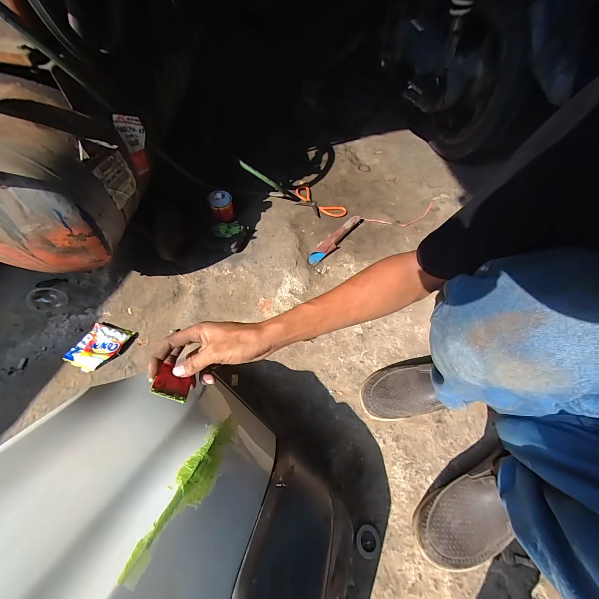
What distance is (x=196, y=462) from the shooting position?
29.9 centimetres

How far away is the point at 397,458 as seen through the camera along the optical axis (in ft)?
1.682

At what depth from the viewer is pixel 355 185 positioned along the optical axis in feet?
3.203

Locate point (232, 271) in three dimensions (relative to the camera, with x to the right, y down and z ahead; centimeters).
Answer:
(-19.9, -8.4, 74.9)

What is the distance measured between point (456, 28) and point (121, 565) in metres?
1.317

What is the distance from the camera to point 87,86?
0.432m

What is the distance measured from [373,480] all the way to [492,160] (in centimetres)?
115.2

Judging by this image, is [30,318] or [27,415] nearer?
[27,415]

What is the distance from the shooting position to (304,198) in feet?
2.993

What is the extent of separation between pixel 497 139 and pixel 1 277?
5.071 ft

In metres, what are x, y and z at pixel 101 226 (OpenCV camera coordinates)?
(-0.357, -0.132, 0.454)

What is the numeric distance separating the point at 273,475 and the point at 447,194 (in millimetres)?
1053

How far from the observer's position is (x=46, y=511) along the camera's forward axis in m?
0.257

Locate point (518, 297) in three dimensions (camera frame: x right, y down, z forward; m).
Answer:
(0.145, -0.001, 0.167)

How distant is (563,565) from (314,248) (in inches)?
29.82

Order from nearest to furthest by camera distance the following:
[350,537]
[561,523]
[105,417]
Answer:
[561,523] → [105,417] → [350,537]

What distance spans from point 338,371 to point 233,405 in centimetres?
24.8

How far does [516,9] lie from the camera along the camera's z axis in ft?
2.338

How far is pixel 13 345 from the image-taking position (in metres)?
0.586

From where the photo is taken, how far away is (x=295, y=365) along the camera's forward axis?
607 millimetres

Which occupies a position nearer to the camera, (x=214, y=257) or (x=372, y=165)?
(x=214, y=257)

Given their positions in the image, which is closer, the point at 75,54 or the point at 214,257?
the point at 75,54

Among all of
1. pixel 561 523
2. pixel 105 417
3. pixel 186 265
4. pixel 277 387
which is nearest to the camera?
pixel 561 523
